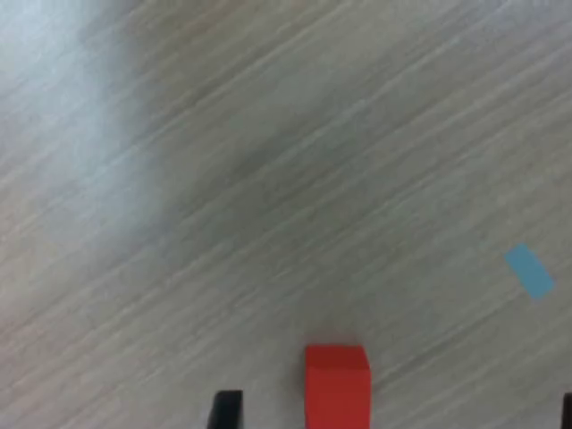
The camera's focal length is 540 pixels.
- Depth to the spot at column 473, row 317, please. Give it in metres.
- Looks like 0.235 metres.
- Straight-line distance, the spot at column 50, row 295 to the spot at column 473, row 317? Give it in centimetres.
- Around 18.2 centimetres.
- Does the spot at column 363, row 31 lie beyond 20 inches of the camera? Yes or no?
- No
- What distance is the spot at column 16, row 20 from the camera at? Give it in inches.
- The camera is 8.9 inches from the spot at column 16, row 20.
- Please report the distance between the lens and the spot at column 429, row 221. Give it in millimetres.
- Estimated at 230 millimetres.
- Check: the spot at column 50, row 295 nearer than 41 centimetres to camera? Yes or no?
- Yes
